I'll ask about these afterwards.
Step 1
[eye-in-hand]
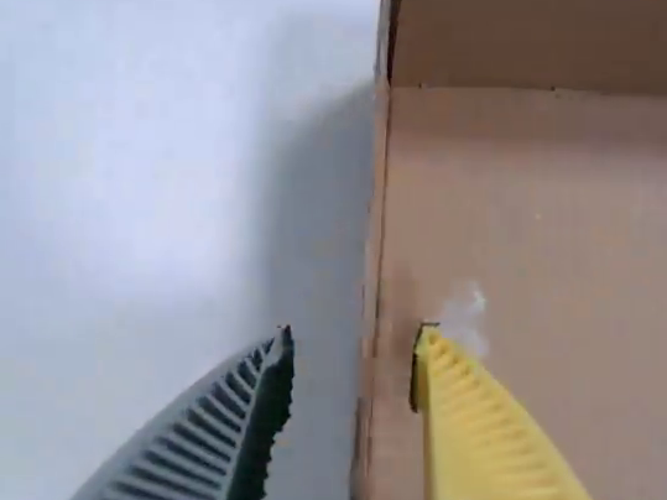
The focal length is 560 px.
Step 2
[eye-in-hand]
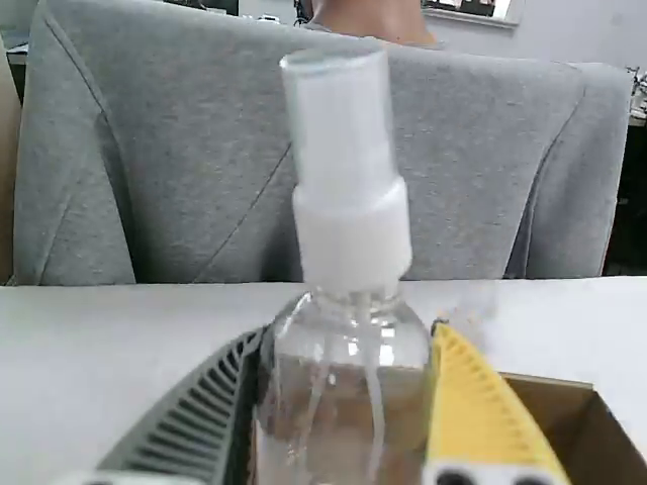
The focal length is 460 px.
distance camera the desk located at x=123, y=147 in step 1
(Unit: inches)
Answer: Its depth is about 7.5 in.
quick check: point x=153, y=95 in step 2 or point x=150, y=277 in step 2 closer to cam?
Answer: That would be point x=153, y=95 in step 2.
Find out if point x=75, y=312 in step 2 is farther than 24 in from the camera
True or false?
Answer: false
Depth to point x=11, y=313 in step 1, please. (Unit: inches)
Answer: About 7.2 in.
